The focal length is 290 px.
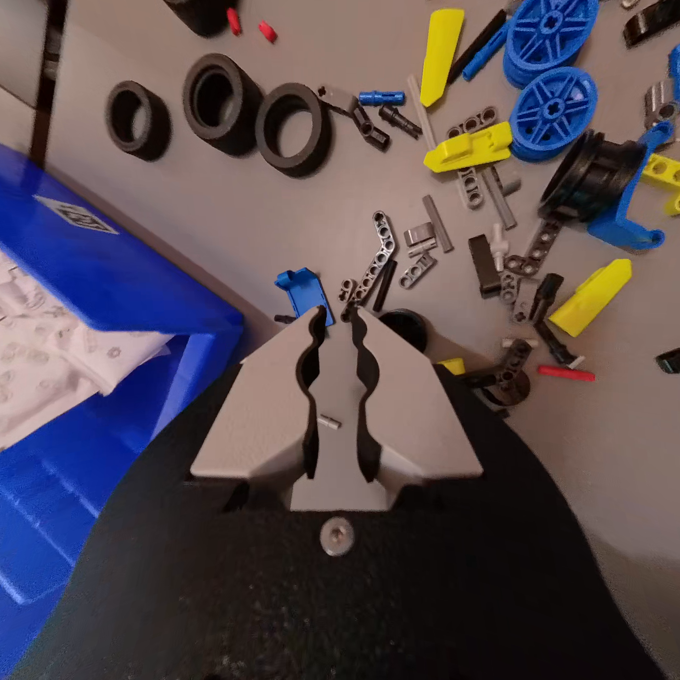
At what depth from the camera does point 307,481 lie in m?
0.219

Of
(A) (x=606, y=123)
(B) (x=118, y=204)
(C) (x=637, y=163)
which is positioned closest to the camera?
(C) (x=637, y=163)

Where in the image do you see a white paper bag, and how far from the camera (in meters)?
(55, 349), 0.183 meters

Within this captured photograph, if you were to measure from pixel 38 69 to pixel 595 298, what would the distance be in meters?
0.414

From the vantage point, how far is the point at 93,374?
0.174 m

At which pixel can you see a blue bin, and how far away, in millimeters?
[92, 279], 134 millimeters

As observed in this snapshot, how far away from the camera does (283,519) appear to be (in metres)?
0.052

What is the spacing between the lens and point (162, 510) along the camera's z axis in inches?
2.25

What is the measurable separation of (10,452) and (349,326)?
290mm

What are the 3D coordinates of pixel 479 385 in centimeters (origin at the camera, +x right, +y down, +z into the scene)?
(7.7, 2.5, 15.8)

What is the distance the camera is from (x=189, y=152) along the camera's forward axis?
0.196 metres

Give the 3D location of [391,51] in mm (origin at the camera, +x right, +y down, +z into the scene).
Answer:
(27, -149, 148)

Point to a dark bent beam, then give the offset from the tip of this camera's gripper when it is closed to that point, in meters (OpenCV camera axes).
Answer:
(380, 254), offset (0.024, -0.035, 0.012)

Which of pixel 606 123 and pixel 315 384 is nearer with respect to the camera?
pixel 606 123

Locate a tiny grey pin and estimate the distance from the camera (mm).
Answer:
(329, 421), 197 mm

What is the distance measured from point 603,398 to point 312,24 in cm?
25.4

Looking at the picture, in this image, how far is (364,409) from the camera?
81 mm

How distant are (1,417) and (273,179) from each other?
0.222 meters

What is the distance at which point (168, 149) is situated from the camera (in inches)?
7.91

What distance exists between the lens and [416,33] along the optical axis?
0.469 feet

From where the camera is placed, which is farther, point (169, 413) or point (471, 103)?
point (169, 413)

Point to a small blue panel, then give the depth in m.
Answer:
(305, 294), 0.187 m
